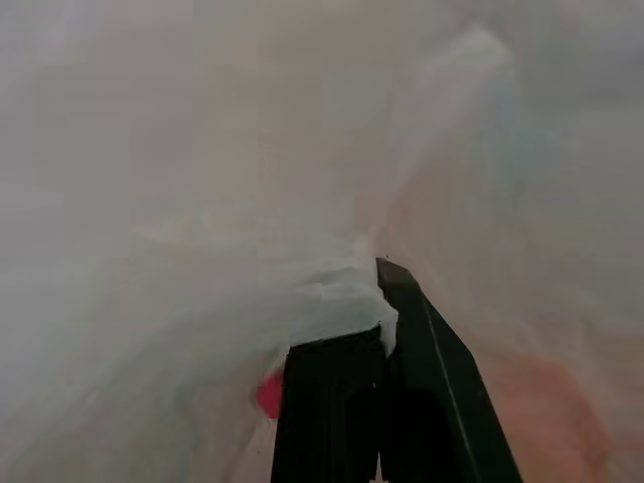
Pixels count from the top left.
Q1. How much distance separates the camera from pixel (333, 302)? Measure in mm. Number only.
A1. 71

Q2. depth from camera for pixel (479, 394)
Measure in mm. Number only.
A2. 65

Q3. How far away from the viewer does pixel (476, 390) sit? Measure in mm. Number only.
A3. 65

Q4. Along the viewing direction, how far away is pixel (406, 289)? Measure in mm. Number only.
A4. 76

